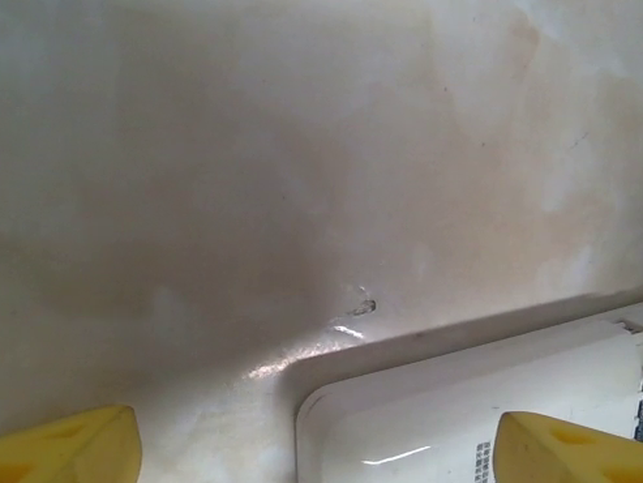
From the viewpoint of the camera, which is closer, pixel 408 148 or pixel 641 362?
pixel 408 148

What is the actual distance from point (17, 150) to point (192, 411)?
0.190 feet

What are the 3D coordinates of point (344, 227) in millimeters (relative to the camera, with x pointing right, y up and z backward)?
(5, 3, -109)

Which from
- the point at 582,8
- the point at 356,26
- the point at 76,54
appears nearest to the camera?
the point at 76,54

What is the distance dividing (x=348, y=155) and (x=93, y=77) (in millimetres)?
50

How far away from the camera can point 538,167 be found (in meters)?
0.131

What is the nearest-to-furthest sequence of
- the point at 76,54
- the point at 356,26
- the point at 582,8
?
1. the point at 76,54
2. the point at 356,26
3. the point at 582,8

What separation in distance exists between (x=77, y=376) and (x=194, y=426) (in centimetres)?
2.6

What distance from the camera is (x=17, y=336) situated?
0.085 meters

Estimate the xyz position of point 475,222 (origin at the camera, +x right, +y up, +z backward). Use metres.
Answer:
(0.037, 0.005, -0.125)

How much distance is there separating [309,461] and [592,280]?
9.8 centimetres

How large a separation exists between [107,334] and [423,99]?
0.080m

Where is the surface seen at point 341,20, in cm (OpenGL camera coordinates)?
(0.4, 4.3, -10.0)

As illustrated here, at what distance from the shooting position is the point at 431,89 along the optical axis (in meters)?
0.112

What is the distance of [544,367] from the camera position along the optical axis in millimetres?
126

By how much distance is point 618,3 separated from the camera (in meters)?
0.132

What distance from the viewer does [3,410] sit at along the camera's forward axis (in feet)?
0.284

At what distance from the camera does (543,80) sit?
0.126 m

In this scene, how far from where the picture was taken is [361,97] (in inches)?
4.14

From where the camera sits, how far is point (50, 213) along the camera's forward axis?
84 mm

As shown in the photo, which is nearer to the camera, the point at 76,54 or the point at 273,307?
the point at 76,54

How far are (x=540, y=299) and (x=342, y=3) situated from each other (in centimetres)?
9.4

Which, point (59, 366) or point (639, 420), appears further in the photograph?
point (639, 420)
